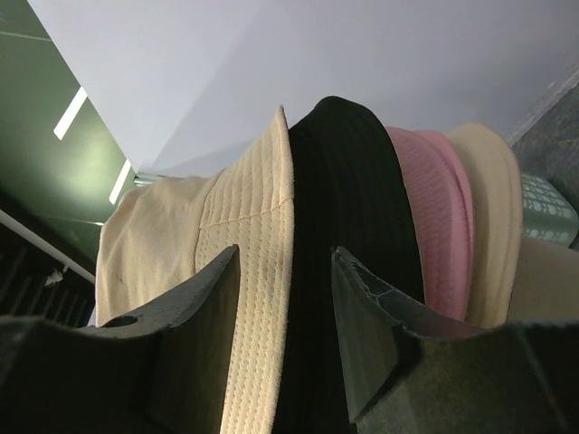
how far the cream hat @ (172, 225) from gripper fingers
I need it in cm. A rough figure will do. 9
